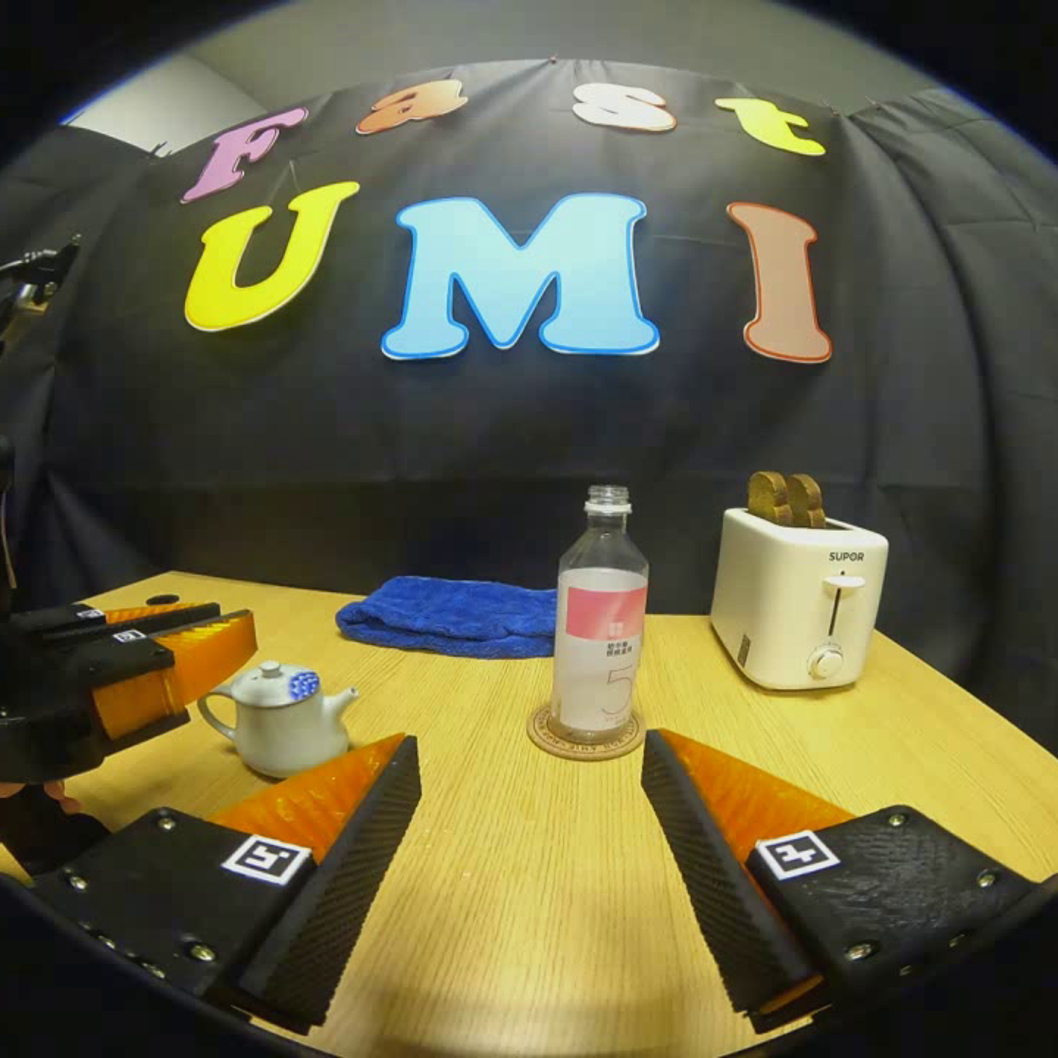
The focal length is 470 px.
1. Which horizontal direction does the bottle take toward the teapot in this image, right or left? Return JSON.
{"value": "left"}
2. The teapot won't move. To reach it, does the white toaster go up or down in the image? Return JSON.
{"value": "down"}
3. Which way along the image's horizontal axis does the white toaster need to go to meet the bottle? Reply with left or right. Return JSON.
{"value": "left"}
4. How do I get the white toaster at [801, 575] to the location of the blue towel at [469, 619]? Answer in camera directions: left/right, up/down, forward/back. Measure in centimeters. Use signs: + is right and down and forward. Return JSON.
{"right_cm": -27.5, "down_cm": 5.9, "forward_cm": 14.1}
